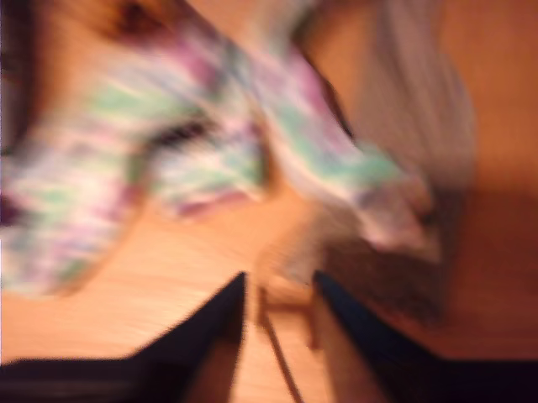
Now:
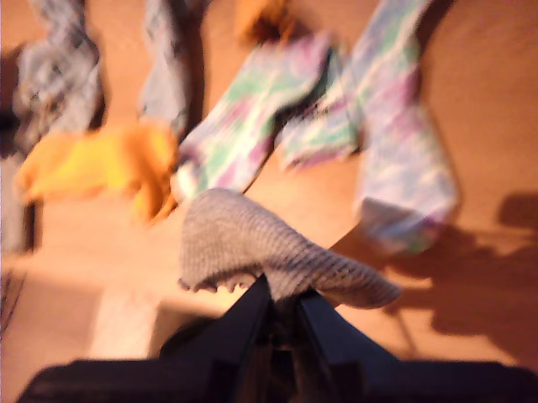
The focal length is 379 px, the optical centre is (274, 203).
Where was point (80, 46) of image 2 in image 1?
out of view
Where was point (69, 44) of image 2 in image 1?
out of view
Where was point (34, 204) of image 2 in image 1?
out of view
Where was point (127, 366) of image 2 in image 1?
on the gripper
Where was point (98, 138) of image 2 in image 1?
out of view
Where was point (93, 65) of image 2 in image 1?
out of view
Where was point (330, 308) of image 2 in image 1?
on the gripper
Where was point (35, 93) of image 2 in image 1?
out of view
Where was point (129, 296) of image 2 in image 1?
out of view
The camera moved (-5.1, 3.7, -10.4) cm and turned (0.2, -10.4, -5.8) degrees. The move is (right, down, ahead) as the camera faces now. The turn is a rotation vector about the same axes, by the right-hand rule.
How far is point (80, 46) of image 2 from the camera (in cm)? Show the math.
Same point in image 1: out of view, so can't triangulate
Estimated depth ~ 41.1 cm
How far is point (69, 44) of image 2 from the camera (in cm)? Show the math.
Same point in image 1: out of view, so can't triangulate
Estimated depth ~ 40.8 cm
